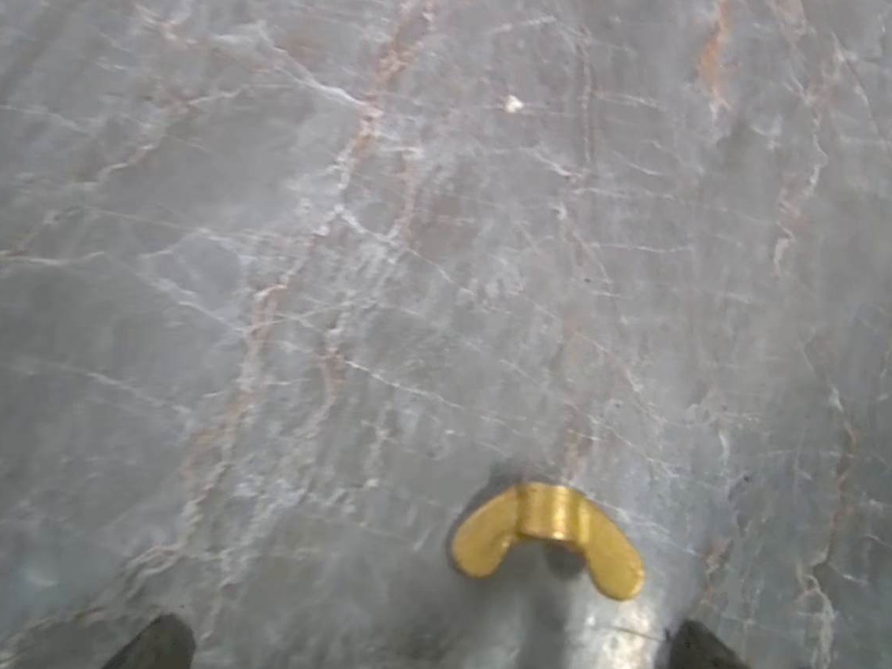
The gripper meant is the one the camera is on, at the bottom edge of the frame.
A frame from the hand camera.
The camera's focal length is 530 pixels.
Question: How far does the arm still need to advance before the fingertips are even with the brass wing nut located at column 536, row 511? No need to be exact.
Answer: Estimated 0.02 m.

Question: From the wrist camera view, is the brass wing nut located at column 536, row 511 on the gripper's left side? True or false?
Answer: False

